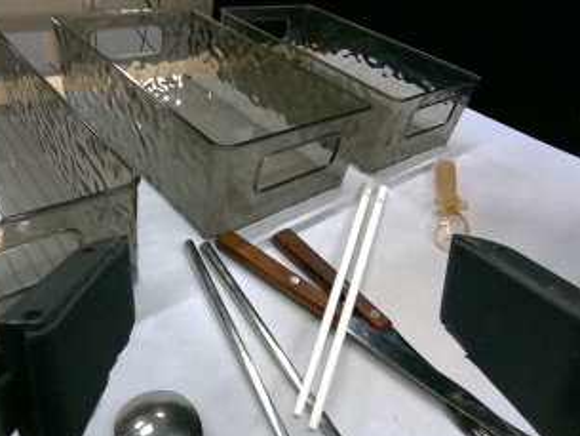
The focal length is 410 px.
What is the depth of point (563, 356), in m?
0.065
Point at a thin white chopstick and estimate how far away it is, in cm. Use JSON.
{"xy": [331, 309], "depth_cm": 24.5}
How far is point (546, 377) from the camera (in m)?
0.069
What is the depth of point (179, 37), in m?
0.462
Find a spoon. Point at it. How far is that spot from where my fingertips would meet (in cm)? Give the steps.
Where the fingertips would meet: pixel (291, 256), depth ≈ 11.4 cm
Spoon: pixel (156, 423), depth ≈ 18.2 cm
Forward = object depth - fingertip depth = 18.2 - 11.4 = 6.8 cm
Right of the fingertips ≈ -5.4 cm
Down from the fingertips ≈ 7.9 cm
Distance = √(forward² + right² + down²) = √(6.8² + (-5.4)² + 7.9²) = 11.7 cm
